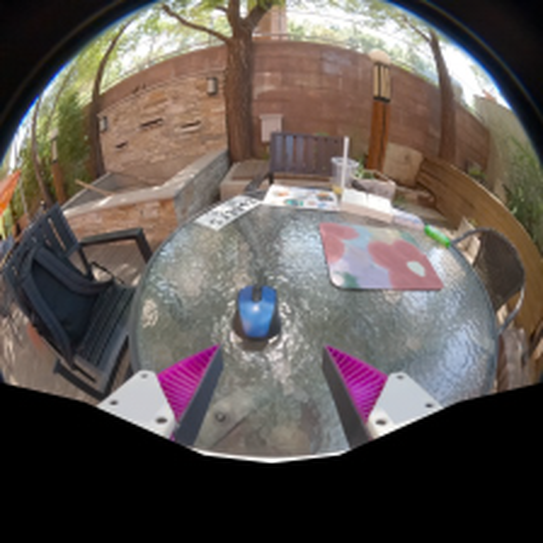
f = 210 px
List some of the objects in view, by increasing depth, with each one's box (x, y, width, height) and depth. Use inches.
1. blue computer mouse: [233, 286, 48, 56], 9.8 in
2. floral mouse pad: [320, 223, 124, 68], 15.3 in
3. green marker: [424, 225, 27, 22], 17.8 in
4. white printed paper: [194, 196, 68, 34], 19.3 in
5. white box: [339, 189, 54, 34], 20.5 in
6. clear plastic cup: [330, 158, 29, 38], 22.1 in
7. white printed paper: [264, 184, 73, 27], 23.0 in
8. brown wooden bench: [245, 133, 99, 61], 43.9 in
9. white box: [259, 114, 25, 29], 99.2 in

